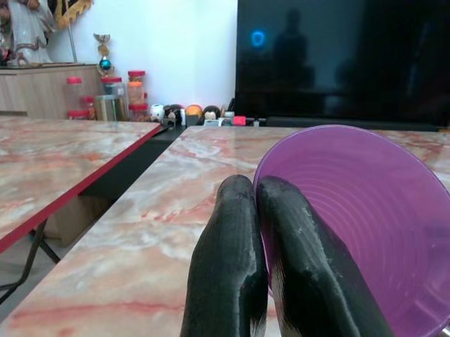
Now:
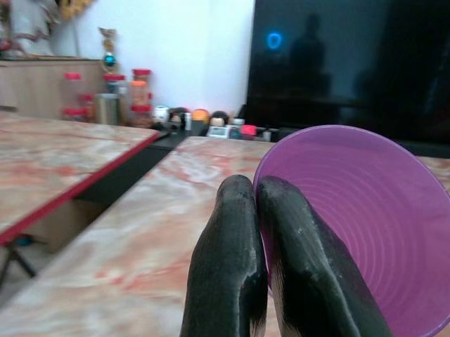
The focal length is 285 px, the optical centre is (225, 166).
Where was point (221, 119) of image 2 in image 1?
[213, 113]
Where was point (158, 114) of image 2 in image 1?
[154, 111]
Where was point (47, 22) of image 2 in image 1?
[44, 31]
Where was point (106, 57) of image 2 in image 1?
[102, 61]
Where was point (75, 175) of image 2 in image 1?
[100, 160]
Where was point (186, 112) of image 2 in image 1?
[181, 108]
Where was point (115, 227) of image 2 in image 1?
[143, 190]
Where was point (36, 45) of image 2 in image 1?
[37, 53]
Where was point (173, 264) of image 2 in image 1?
[192, 209]
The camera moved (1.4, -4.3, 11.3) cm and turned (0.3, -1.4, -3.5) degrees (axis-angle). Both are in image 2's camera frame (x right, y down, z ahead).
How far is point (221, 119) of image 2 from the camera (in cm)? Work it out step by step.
Match in image 1: (213, 113)
Lens distortion: small
Without the rotation = (213, 113) rotated by (-0.3, 1.4, 3.5) degrees = (223, 114)
Parallax in y = 114 - 119 = -5 px, too small to triangulate
Estimated depth ≈ 140.0 cm
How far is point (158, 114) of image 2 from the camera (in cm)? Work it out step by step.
Match in image 1: (154, 111)
Lens distortion: small
Without the rotation = (154, 111) rotated by (-0.3, 1.4, 3.5) degrees = (165, 109)
Parallax in x = 165 - 158 = 7 px, too small to triangulate
Estimated depth ≈ 144.6 cm
